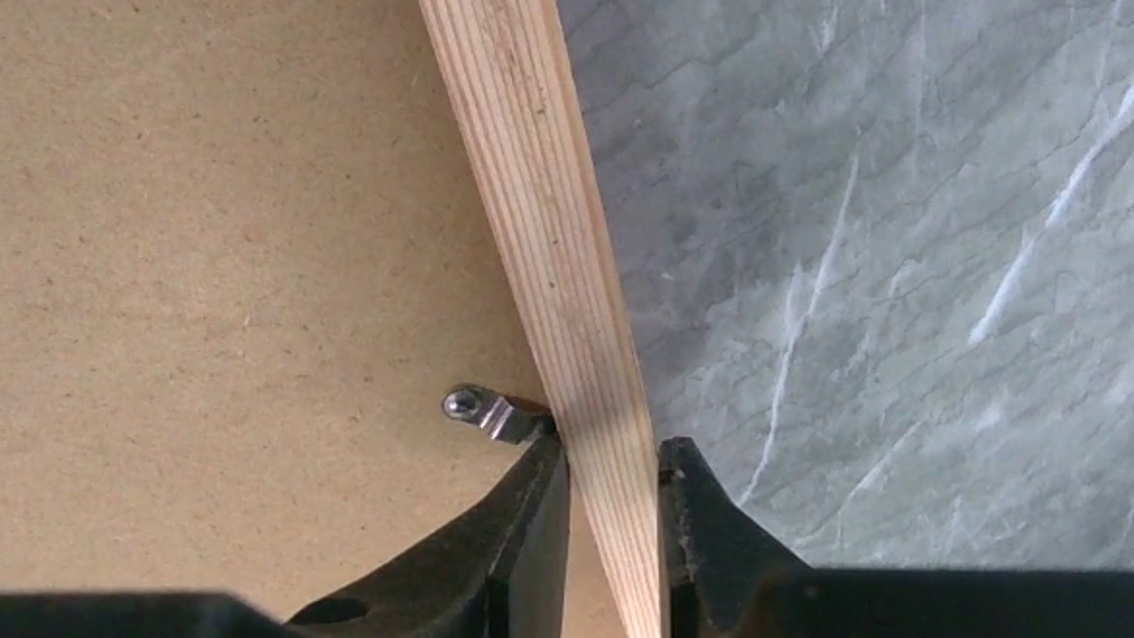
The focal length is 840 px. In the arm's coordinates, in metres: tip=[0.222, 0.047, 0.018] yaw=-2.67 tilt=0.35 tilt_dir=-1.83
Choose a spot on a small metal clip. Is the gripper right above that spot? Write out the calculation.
Small metal clip: at (481, 406)
Spot straight below the gripper: (610, 432)
Error right in the picture ≈ -0.023 m
Error up in the picture ≈ 0.004 m
Picture right, in the arm's axes = (cos(yaw), sin(yaw)) = (cos(-2.67), sin(-2.67)) = (-0.891, -0.454)
Picture up, in the arm's axes = (-sin(yaw), cos(yaw)) = (0.454, -0.891)
Move = error right × picture right + error up × picture up = -0.023 × (-0.891, -0.454) + 0.004 × (0.454, -0.891) = (0.022, 0.007) m
Target = tip + move = (0.222, 0.047) + (0.022, 0.007) = (0.244, 0.054) m
Distance to move = √(0.022² + 0.007²) = 0.023 m
Lined up (within 0.02 m)? 0.023 ≥ 0.02, so no
